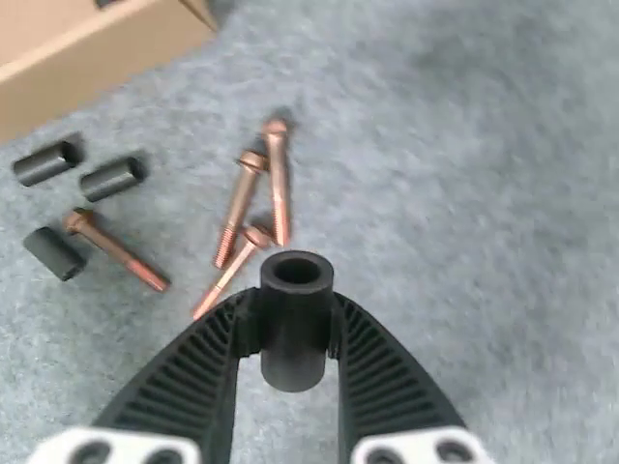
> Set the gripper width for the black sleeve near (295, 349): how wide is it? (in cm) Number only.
1.9
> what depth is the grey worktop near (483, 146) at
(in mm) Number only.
251
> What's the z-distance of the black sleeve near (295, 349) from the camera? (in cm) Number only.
12.0
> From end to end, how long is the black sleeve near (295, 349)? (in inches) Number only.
1.7
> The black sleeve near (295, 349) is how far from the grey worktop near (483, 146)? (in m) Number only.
0.185
